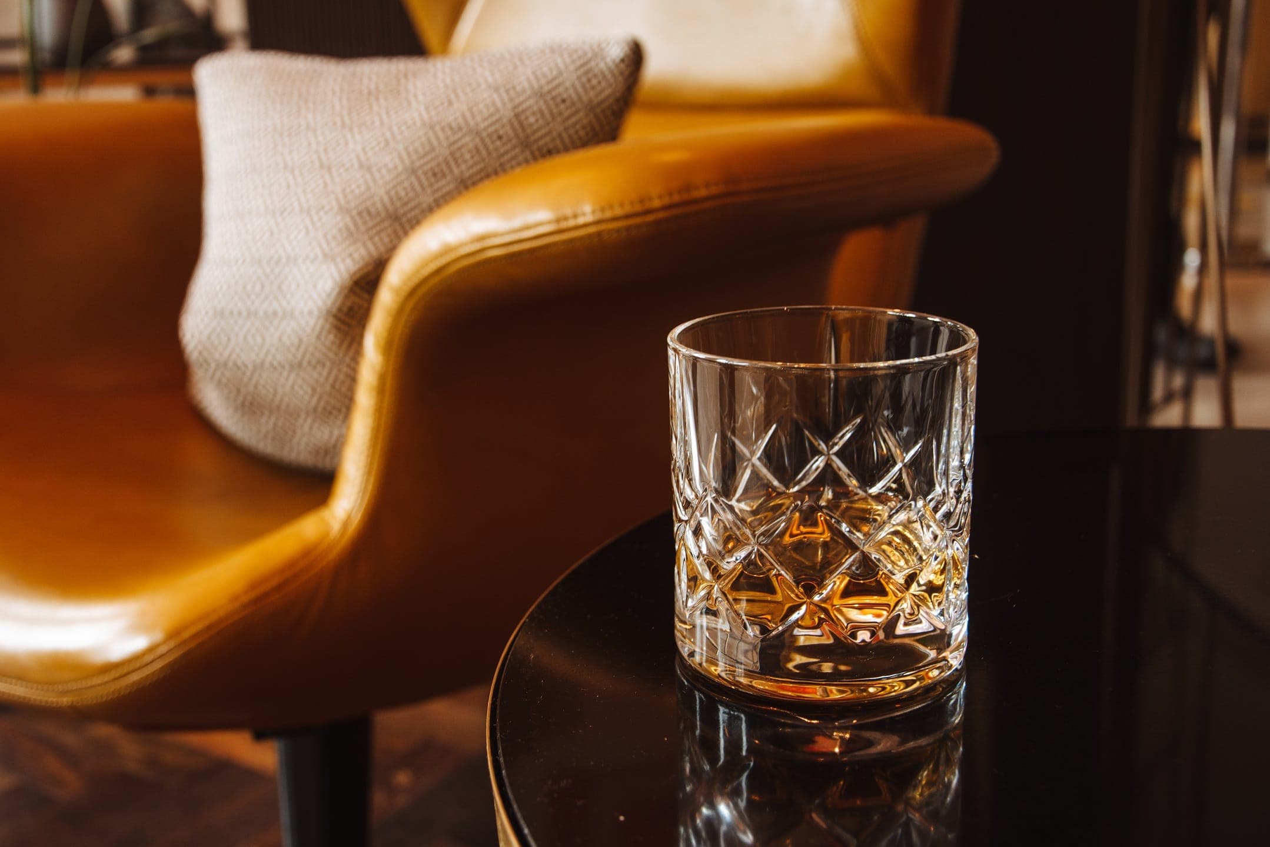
[request] From end to end, how long is the glass rim @ <869, 365>?
[reply] 8.4 cm
[request] Using depth, how far is the glass base @ <836, 688> from the amber liquid @ <823, 594>?
[reply] 2.5 cm
[request] What gripper opening do I need for the crystal whisky glass @ <821, 501>?
[reply] 7.9 cm
[request] The glass base @ <836, 688>: how long?
[reply] 7.3 cm
[request] The amber liquid @ <823, 594>: how wide?
[reply] 7.6 cm
